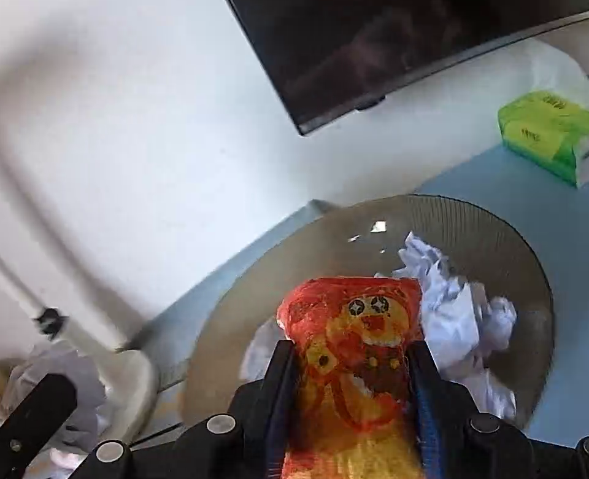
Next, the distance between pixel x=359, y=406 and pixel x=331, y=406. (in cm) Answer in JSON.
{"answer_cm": 0.8}
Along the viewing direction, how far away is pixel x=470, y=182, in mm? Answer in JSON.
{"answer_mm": 399}
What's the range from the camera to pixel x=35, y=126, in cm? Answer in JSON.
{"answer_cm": 33.5}
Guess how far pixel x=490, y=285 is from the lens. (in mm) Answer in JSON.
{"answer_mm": 213}
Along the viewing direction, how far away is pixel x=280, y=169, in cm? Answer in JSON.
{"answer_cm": 41.2}
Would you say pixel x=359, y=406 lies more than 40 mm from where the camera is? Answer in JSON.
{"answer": true}
